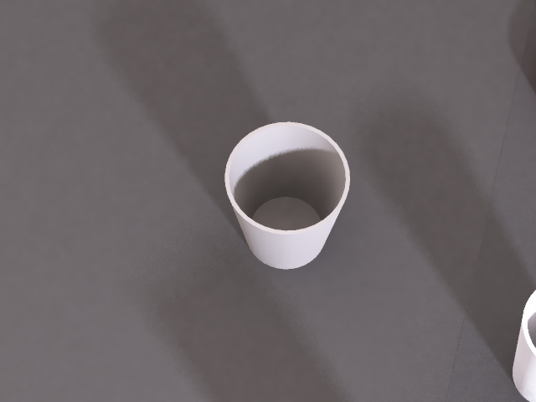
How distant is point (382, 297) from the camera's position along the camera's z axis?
40.08 inches

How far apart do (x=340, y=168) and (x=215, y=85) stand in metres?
0.17

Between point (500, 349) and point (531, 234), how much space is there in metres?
0.10

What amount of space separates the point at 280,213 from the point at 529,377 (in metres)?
0.23

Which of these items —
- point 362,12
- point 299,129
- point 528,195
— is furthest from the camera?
point 362,12

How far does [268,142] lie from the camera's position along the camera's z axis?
0.98 metres

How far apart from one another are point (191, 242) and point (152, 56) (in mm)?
169

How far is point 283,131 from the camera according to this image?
0.98 metres

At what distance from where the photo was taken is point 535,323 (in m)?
0.96

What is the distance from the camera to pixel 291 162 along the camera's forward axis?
3.313 ft

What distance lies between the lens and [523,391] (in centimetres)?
97.6

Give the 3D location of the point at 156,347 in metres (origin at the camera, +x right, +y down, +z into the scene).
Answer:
(-0.082, 0.108, 1.001)

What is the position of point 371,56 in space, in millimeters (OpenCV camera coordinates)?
(84, -118, 1107)

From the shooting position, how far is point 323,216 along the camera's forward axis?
1030 millimetres

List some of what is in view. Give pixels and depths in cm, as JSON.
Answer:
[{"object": "cup", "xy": [286, 191], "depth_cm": 104.2}]

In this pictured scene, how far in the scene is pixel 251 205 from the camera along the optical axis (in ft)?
3.38

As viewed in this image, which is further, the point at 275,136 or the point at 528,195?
the point at 528,195

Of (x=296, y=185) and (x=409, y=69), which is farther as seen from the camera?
(x=409, y=69)
